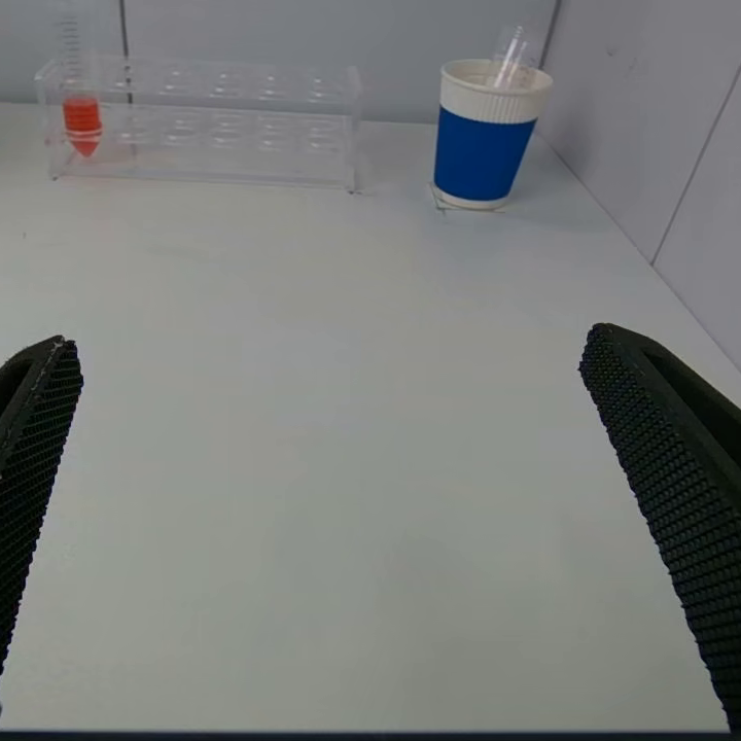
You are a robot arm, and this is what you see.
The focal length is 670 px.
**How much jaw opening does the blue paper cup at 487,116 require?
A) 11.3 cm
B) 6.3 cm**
B

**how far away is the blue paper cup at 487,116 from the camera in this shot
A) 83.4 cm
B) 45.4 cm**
B

